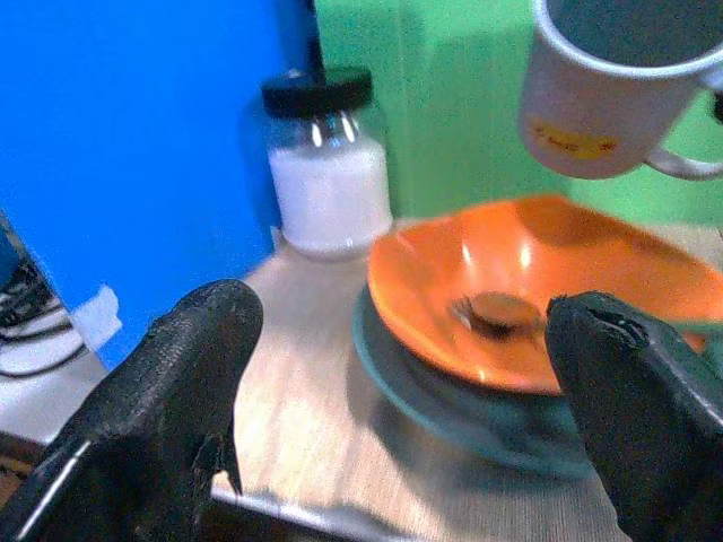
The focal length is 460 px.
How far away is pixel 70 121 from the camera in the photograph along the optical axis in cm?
26.5

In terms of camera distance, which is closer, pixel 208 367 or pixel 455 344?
pixel 208 367

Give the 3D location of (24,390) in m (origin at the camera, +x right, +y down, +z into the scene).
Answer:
(-0.237, 0.082, 0.322)

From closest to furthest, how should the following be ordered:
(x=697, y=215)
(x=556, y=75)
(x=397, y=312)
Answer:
1. (x=556, y=75)
2. (x=397, y=312)
3. (x=697, y=215)

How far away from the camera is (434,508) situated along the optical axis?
21.7 cm

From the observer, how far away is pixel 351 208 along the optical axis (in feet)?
1.343

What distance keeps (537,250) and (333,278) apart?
17.0cm

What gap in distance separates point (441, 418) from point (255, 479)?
0.334ft

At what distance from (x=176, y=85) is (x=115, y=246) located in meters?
0.125

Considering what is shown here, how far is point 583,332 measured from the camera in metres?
0.086

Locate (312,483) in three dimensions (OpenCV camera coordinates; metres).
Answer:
(-0.026, 0.107, 0.235)

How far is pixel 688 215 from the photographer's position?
16.07 inches

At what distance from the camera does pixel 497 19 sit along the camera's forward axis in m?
0.373

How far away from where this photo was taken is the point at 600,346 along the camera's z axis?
0.264 feet

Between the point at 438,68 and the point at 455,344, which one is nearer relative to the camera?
the point at 455,344

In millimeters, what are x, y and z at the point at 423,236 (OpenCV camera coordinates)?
(42, -25, 330)

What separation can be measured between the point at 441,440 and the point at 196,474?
19.7cm

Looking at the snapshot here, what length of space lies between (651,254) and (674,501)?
255 mm

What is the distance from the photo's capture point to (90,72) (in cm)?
27.3

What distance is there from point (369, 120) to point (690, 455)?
14.62 inches

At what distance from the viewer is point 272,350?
32.6 cm

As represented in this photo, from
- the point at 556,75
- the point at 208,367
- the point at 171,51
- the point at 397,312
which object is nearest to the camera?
the point at 208,367

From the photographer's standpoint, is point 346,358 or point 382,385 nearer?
point 382,385
